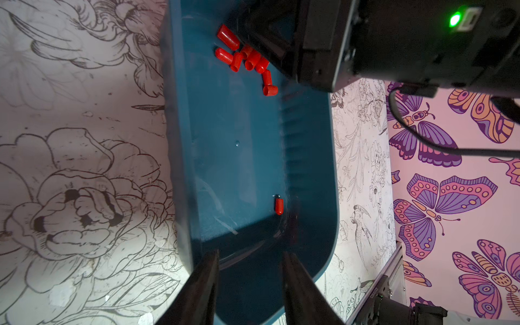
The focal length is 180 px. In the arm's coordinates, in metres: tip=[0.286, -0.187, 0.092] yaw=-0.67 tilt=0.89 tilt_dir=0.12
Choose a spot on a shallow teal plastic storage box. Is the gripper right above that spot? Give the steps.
Shallow teal plastic storage box: pixel (252, 145)
Where the gripper would land: (189, 232)
Gap right in the picture ≈ 0.065 m
Gap up in the picture ≈ 0.078 m
Picture right, in the arm's axes = (cos(yaw), sin(yaw)) = (cos(-0.67), sin(-0.67)) = (0.784, -0.621)
Picture up, in the arm's axes = (-sin(yaw), cos(yaw)) = (0.621, 0.784)
Move = gap right * picture right + gap up * picture up = 0.065 * (0.784, -0.621) + 0.078 * (0.621, 0.784) = (0.099, 0.021) m
Goal = tip + move = (0.286, -0.187) + (0.099, 0.021) = (0.385, -0.166) m
Length of the move = sqrt(0.099^2 + 0.021^2) = 0.101 m
Lined up (within 0.02 m)? 0.101 >= 0.02, so no
